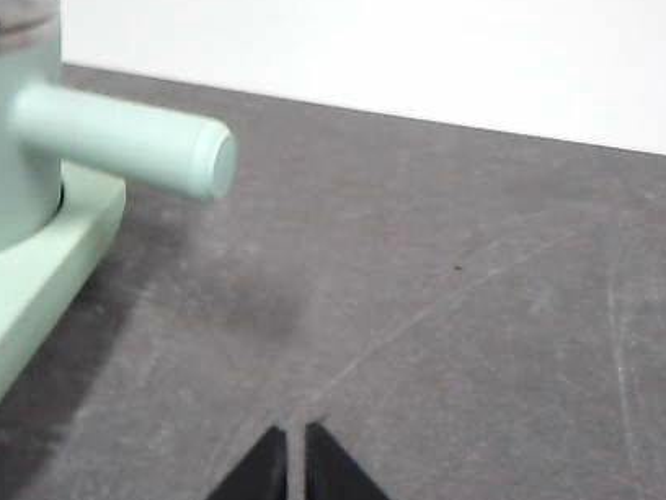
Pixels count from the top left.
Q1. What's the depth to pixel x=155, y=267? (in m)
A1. Roughly 0.414m from the viewpoint.

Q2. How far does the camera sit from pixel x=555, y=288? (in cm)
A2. About 46.8cm.

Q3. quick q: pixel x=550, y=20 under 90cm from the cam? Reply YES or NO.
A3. YES.

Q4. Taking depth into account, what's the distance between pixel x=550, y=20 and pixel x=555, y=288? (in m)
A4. I'd say 0.325m.

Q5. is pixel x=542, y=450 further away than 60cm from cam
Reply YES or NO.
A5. NO.

